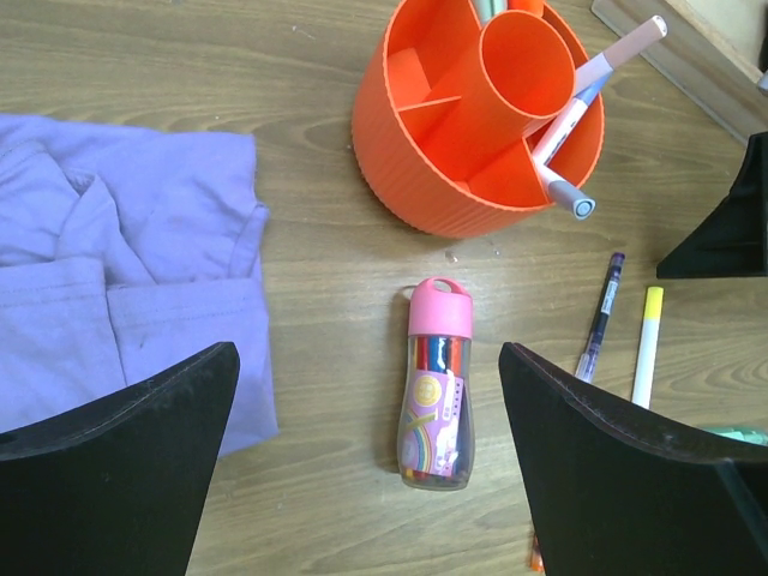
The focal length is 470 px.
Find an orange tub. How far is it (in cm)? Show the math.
Position in the image: (457, 96)
Edges: (435, 233), (483, 27)
Size in pixels = √((483 − 435)² + (233 − 27)²) = 212 px
Actual size ≈ 12.0 cm
Distance from the camera = focal length × actual size / size in pixels = 470 × 12.0 / 212 = 26.6 cm
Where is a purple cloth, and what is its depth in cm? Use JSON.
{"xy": [132, 227], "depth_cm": 25.8}
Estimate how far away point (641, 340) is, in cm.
40.4
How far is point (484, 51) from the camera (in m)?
0.27
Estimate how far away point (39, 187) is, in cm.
24.5
